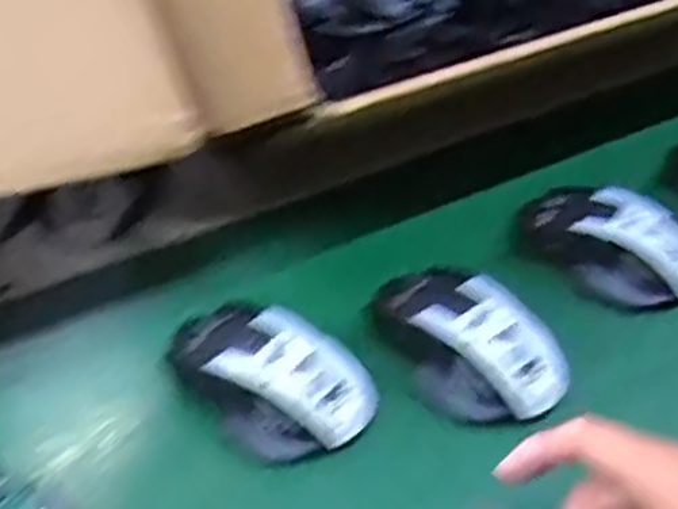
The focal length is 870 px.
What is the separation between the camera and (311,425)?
435 mm

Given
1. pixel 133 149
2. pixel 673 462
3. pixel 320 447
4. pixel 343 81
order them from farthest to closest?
pixel 343 81 > pixel 133 149 > pixel 320 447 > pixel 673 462

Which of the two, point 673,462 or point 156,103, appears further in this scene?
point 156,103

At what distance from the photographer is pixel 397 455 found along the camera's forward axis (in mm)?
445

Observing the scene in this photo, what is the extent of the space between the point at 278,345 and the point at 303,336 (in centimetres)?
1.6

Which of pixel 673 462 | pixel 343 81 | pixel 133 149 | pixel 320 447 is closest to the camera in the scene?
pixel 673 462

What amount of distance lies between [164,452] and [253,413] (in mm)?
62

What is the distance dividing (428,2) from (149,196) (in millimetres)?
257

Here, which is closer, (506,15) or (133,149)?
(133,149)

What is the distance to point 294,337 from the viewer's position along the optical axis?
1.509 feet

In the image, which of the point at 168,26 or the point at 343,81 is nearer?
the point at 168,26

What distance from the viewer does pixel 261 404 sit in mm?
435

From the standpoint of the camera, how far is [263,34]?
18.91 inches

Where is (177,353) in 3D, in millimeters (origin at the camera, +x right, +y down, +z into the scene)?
(-88, 55, 475)

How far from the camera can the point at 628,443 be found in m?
0.35

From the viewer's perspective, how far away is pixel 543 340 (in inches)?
18.82

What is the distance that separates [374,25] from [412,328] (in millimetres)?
301

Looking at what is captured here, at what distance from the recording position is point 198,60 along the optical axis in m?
0.49

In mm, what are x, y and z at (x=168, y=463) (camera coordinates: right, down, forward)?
(-91, 111, 460)

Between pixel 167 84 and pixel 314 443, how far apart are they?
0.707ft

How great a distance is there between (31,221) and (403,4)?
318 millimetres

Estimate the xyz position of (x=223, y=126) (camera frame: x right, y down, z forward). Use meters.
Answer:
(-0.066, -0.073, 0.495)

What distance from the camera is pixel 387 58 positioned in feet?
2.12
